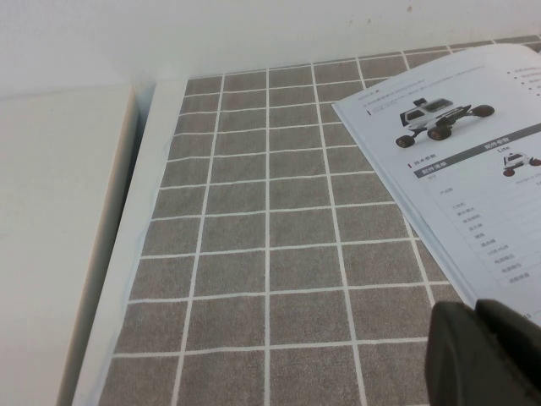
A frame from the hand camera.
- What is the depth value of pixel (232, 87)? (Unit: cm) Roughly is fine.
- Approximately 57 centimeters.
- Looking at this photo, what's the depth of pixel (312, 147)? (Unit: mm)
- I'd say 461 millimeters.
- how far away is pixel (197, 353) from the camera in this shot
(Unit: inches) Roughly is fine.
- The depth is 12 inches.
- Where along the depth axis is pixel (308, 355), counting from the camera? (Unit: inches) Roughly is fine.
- I'd say 12 inches.
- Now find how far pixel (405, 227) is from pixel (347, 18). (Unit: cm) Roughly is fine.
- 30 centimeters
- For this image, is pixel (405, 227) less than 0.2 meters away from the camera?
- No
